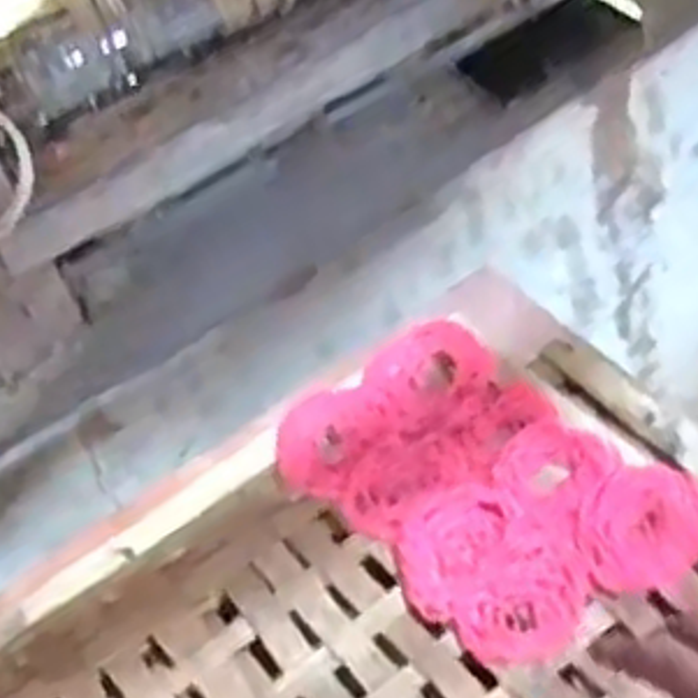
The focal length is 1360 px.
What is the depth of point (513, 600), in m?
0.73
